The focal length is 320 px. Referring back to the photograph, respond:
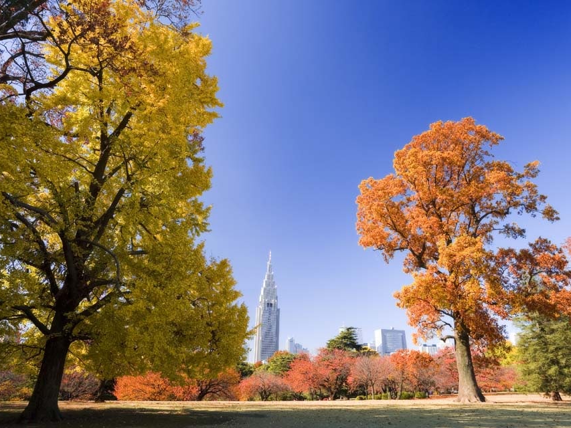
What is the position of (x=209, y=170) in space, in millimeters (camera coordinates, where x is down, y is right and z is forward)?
(-1756, -3049, 12839)

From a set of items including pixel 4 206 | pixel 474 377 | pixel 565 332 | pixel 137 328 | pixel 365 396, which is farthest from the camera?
pixel 365 396

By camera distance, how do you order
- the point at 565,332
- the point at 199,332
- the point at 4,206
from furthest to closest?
the point at 565,332 → the point at 199,332 → the point at 4,206

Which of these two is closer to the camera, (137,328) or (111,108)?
(137,328)

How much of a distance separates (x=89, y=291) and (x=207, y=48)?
377 inches

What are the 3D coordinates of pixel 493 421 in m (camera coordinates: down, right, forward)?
(5.84, 5.85, 8.81)

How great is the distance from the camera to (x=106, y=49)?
915 cm

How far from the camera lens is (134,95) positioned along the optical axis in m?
9.66

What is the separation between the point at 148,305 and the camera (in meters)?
9.02

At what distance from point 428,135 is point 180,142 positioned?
13.2 metres

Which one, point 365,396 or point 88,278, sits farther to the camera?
point 365,396

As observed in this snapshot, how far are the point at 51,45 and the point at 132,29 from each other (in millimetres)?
2584

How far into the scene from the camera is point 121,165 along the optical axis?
10.8 meters

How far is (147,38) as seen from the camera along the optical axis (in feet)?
31.7

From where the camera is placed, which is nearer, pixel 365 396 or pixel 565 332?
pixel 565 332

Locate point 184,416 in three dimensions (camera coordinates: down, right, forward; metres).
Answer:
(6.84, -3.41, 10.84)

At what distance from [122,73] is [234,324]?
865 cm

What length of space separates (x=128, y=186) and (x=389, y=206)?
12654 mm

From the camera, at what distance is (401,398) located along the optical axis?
36.6 metres

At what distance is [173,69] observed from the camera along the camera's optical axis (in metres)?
9.95

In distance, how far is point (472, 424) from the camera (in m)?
8.22

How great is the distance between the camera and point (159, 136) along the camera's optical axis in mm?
9912

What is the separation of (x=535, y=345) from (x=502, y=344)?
15.0 m
